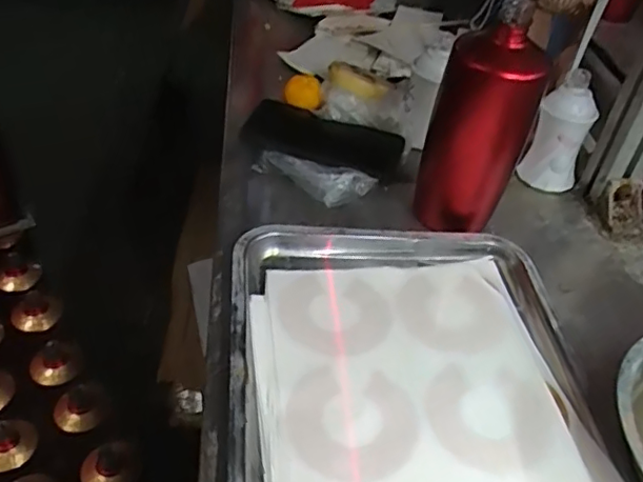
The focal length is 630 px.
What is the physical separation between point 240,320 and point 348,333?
8.0 centimetres

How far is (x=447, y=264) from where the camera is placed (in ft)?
1.767

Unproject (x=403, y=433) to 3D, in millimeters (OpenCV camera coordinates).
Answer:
(53, 125, 408)

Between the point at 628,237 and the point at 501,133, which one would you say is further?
the point at 628,237

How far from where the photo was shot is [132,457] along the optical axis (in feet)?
2.707

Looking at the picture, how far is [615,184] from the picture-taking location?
2.058 feet

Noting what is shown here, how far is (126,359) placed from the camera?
96.0cm

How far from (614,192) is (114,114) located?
842 millimetres

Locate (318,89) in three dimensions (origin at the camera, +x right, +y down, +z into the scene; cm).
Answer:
(-0.3, -16.8, 70.0)

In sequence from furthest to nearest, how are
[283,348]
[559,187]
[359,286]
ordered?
[559,187] > [359,286] > [283,348]

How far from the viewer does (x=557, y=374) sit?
18.08 inches

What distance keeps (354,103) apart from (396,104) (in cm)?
4.6

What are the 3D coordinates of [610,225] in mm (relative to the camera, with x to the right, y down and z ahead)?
(288, -15, 621)

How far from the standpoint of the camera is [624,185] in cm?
62.5

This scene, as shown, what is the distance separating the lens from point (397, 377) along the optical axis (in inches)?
17.29

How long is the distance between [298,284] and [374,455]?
153 mm

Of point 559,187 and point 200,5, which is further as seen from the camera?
point 200,5

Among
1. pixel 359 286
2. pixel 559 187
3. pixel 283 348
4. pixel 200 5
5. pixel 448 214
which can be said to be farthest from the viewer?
pixel 200 5

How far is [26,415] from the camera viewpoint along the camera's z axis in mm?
869

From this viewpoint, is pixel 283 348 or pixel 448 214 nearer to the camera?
pixel 283 348

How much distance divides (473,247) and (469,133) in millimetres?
100

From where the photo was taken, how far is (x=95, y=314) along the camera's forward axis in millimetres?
1036

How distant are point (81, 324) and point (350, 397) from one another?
2.332ft
